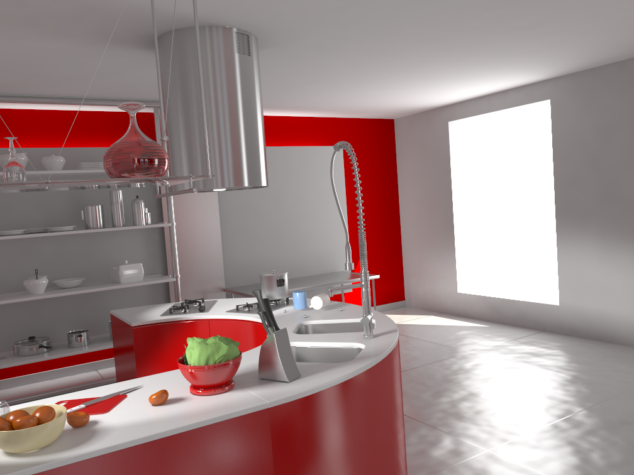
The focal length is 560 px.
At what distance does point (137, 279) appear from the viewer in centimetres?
512

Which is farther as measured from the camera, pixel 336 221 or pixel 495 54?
pixel 336 221

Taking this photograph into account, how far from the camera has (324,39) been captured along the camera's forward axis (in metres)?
3.71

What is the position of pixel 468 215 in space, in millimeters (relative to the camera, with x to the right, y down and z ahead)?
(1908, -272, 7010)

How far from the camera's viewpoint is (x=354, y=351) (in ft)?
8.22

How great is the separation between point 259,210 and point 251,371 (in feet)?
13.6

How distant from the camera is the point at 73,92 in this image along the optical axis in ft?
15.5

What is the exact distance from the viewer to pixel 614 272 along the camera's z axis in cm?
522

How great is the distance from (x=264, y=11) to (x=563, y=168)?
3730 millimetres

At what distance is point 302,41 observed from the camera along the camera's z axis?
371cm

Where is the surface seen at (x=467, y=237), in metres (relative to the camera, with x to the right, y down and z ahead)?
(1.88, 0.00, 7.00)

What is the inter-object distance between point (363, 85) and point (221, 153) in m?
2.38

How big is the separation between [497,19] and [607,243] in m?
2.74

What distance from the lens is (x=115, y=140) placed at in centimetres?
570

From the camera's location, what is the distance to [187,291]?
5.74 meters

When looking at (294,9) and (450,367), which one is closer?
(294,9)

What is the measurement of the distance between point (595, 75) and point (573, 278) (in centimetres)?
195

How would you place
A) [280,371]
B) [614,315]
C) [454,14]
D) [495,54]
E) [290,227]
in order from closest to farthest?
[280,371] < [454,14] < [495,54] < [614,315] < [290,227]

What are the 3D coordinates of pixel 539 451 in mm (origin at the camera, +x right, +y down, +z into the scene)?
(1284, 1237, 3222)

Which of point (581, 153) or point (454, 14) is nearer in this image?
point (454, 14)

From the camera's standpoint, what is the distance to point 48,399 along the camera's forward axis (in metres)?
2.01

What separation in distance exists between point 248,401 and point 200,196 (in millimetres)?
4188

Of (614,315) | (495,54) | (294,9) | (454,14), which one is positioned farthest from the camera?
(614,315)
